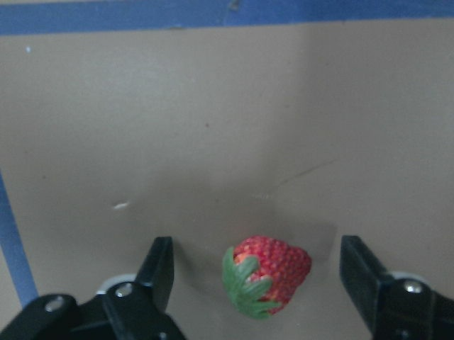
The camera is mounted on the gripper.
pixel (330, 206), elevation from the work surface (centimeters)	0.0
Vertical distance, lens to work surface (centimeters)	12.5
